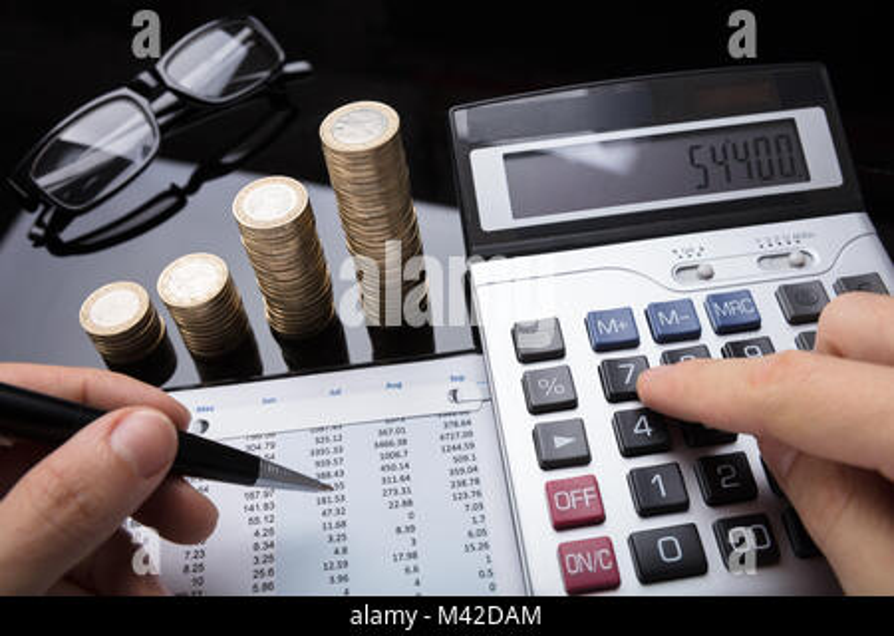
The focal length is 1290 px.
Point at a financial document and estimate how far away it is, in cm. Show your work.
Position in the image: (374, 477)
Edges: (136, 529), (501, 470)
Span in pixels = √((501 - 136)² + (529 - 470)²) = 370 px
Real span ≈ 12.0 cm
Depth = focal length × real span / span in pixels = 1290 × 12.0 / 370 = 41.8 cm
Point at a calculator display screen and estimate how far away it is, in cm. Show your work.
Position in the image: (654, 167)
Edges: (507, 183), (801, 148)
Span in pixels = √((801 - 507)² + (183 - 148)²) = 296 px
Real span ≈ 10.5 cm
Depth = focal length × real span / span in pixels = 1290 × 10.5 / 296 = 45.8 cm
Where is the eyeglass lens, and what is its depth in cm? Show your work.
Position in the image: (96, 154)
Edges: (42, 189), (146, 118)
Span in pixels = √((146 - 42)² + (189 - 118)²) = 126 px
Real span ≈ 5.1 cm
Depth = focal length × real span / span in pixels = 1290 × 5.1 / 126 = 52.2 cm
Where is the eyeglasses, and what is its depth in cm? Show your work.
Position in the image: (146, 116)
Edges: (22, 199), (273, 36)
Span in pixels = √((273 - 22)² + (199 - 36)²) = 299 px
Real span ≈ 12.4 cm
Depth = focal length × real span / span in pixels = 1290 × 12.4 / 299 = 53.5 cm
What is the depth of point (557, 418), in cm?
41.4
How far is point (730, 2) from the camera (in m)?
0.55
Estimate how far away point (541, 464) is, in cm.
40.5
